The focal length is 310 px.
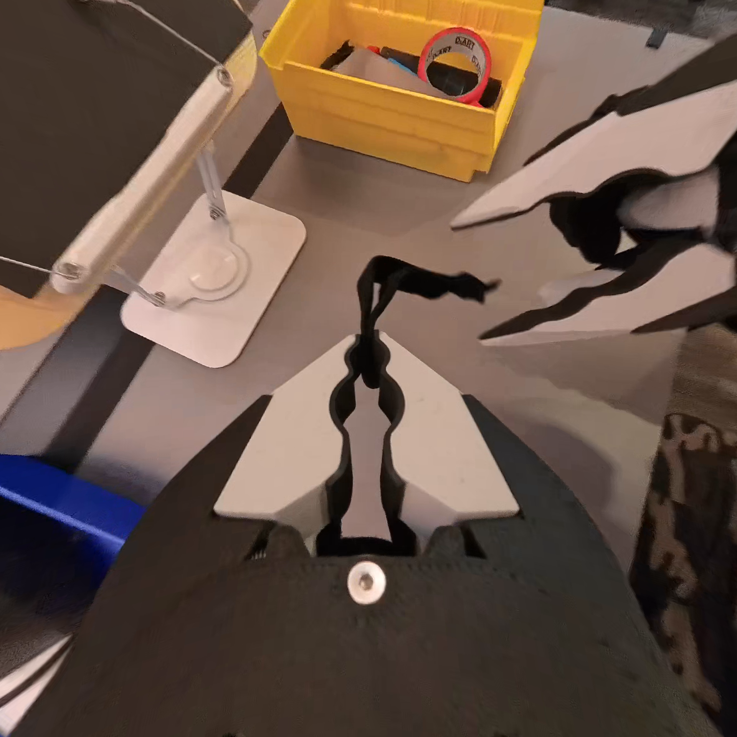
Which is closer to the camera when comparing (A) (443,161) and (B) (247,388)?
(B) (247,388)

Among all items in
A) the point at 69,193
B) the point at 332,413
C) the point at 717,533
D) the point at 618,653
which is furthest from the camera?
the point at 717,533

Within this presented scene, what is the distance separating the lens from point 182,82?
0.24m

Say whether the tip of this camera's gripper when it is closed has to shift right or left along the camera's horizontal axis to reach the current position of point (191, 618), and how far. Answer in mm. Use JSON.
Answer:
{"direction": "left", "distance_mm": 26}

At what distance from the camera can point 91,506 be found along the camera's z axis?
278 mm

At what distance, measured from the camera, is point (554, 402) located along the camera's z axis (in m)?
0.35

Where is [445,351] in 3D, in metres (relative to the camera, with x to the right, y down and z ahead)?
(0.091, -0.020, 0.365)

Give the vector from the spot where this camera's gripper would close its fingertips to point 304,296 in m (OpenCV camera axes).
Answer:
(-0.081, -0.076, 0.239)

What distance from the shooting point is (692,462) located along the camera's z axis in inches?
14.22

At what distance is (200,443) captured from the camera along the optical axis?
1.151 feet

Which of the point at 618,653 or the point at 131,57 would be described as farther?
the point at 131,57

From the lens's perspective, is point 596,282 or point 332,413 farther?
point 596,282

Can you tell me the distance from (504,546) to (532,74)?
25.92 inches

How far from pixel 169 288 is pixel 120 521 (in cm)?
26.9

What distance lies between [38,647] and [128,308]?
0.34 meters

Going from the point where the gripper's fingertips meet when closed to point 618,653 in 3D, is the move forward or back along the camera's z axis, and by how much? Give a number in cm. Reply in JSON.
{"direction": "back", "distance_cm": 10.7}

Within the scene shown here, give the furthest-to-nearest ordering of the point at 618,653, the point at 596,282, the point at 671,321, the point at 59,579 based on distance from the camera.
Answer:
the point at 59,579 > the point at 596,282 > the point at 671,321 > the point at 618,653

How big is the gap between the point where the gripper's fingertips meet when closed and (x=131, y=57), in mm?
276

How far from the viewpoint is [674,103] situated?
0.11 m

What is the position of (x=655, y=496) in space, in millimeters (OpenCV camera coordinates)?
(329, 147, 354)

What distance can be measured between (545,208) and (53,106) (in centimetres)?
48.5

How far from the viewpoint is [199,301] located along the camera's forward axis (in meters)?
0.39

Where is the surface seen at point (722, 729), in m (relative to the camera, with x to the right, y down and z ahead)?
(0.314, 0.320, 0.274)

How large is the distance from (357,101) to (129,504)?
51.6 cm

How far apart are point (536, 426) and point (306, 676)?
14.09 inches

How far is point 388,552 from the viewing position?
31.6 centimetres

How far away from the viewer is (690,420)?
396 mm
